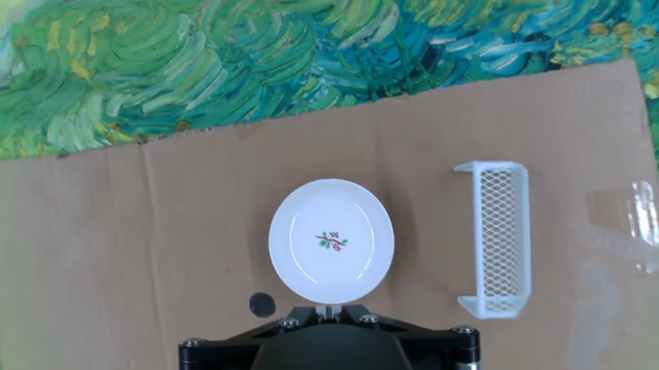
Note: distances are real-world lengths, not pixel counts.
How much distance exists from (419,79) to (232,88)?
0.16m

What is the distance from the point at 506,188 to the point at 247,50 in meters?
0.25

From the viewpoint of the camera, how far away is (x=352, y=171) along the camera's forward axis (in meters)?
0.40

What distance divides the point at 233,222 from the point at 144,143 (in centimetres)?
10.3

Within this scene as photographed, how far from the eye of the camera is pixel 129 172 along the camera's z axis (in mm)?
404

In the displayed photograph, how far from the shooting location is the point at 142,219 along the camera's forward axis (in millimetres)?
403

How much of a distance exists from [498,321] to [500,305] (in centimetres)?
7.1

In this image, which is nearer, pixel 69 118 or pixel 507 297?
pixel 507 297

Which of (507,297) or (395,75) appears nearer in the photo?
(507,297)

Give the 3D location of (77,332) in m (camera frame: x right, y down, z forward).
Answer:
(-0.221, 0.122, 0.402)

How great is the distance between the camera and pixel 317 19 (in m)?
0.41

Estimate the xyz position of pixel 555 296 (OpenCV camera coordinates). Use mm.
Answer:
(187, 89, 394)

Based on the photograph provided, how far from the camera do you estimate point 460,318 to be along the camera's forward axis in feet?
1.30

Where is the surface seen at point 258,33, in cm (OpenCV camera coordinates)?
(-6.6, -13.9, 40.8)

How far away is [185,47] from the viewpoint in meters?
0.41

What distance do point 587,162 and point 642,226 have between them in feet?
0.23

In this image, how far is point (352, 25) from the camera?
1.331 ft

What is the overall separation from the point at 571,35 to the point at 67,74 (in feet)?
1.44

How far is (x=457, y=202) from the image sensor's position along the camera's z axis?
1.302 feet

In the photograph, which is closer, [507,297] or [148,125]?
[507,297]

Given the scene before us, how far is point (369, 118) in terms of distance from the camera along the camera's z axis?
1.315 feet
